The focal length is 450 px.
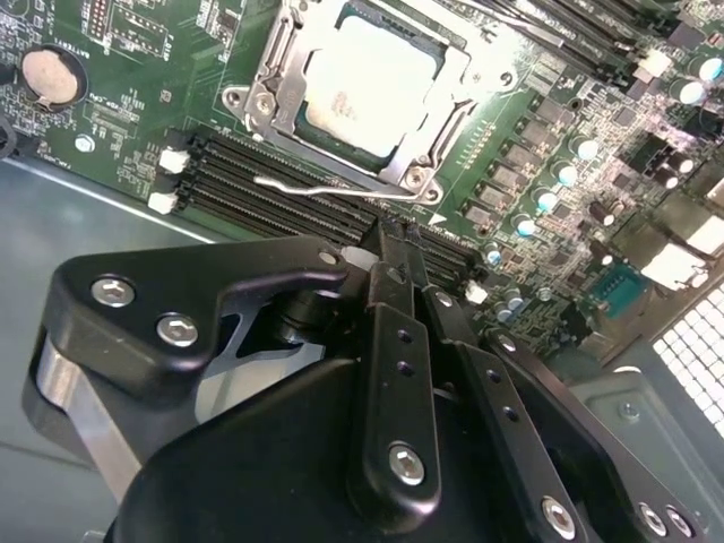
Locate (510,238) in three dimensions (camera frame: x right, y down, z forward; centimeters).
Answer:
(7.3, -1.5, 21.6)

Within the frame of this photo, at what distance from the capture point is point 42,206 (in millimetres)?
191

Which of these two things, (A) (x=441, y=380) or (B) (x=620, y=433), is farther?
(B) (x=620, y=433)

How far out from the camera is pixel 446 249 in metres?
0.216

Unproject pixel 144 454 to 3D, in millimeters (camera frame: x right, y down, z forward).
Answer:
(-29, 25, 61)

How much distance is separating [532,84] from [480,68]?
24 millimetres

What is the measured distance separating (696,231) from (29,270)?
308 millimetres

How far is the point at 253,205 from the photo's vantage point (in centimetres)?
20.5

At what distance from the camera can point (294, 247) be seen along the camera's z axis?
0.108 metres

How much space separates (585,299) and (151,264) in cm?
22.1

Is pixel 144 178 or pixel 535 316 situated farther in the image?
pixel 535 316

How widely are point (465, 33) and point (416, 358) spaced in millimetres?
135

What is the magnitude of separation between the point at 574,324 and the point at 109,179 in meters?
0.236

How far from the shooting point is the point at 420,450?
6.6 cm

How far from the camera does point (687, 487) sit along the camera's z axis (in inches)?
6.16

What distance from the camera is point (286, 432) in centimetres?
6.7

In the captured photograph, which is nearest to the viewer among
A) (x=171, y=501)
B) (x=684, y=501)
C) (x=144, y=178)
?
(x=171, y=501)

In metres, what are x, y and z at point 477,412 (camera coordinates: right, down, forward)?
(0.022, 0.026, 0.082)

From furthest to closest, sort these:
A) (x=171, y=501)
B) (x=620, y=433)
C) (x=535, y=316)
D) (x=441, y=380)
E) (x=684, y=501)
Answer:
(x=535, y=316) > (x=620, y=433) > (x=684, y=501) > (x=441, y=380) > (x=171, y=501)

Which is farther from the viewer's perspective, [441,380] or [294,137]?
[294,137]

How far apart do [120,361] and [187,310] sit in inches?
0.51

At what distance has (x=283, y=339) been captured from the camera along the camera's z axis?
0.107 m

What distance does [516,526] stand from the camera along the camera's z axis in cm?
6.3
